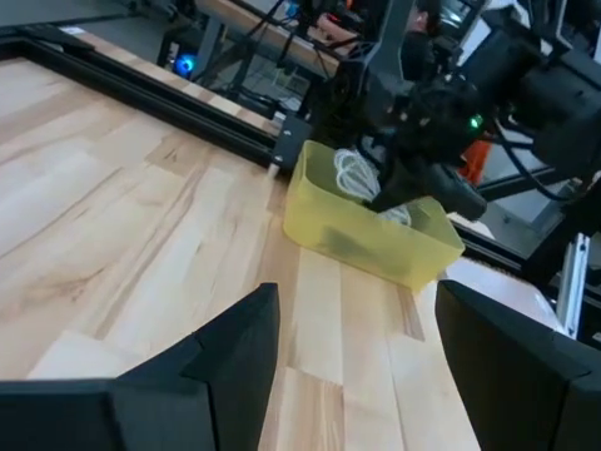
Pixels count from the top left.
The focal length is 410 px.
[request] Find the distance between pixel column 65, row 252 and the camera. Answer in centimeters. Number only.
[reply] 27.0
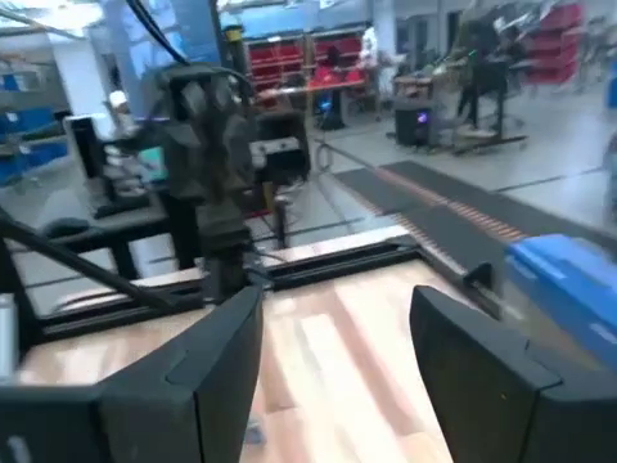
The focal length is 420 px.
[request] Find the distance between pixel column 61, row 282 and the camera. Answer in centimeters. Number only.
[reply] 279.0
